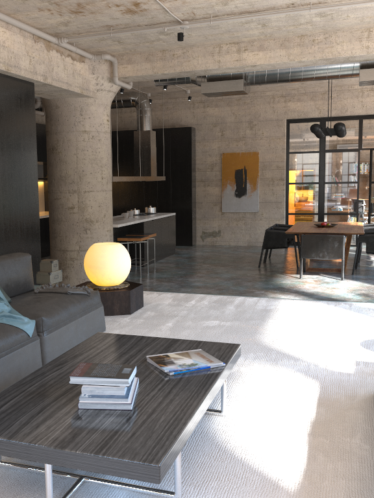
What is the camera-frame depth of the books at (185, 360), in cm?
296.9
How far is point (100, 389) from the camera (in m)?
2.491
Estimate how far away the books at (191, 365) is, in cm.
296.9
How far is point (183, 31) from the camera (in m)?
7.091
